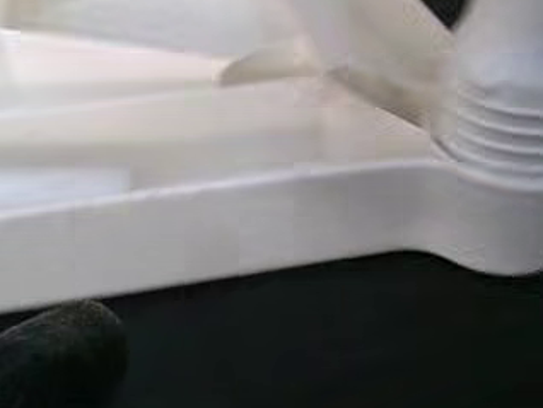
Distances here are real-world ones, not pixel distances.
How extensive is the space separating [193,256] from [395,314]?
0.193 feet

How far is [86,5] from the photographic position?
1.044ft

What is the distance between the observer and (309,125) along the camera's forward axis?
21.1cm

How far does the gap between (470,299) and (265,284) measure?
5.9 centimetres

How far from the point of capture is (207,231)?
17.3 cm

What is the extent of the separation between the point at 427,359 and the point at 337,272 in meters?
0.037

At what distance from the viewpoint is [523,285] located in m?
0.194

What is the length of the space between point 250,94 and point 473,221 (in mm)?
76

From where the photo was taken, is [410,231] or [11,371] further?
[410,231]

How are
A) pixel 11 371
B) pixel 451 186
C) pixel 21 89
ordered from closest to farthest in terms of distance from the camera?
1. pixel 11 371
2. pixel 451 186
3. pixel 21 89

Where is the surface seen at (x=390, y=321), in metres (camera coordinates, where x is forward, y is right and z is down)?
(0.189, 0.033, 0.033)

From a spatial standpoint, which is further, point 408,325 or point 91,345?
point 408,325

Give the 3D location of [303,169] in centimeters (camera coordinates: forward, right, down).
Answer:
(16.8, 0.8, -0.8)

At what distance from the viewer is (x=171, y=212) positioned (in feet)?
0.546

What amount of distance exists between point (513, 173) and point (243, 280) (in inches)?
3.15

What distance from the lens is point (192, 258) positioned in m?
0.178

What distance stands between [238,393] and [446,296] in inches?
2.60

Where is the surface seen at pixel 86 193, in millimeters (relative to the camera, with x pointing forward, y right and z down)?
(186, -49, -2)

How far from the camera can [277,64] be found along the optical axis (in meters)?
0.217

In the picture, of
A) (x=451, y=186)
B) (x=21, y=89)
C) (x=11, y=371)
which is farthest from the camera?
(x=21, y=89)

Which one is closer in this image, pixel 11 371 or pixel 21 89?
pixel 11 371

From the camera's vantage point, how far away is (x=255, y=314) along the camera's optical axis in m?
0.190

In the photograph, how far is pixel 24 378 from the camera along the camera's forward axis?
2.82 inches
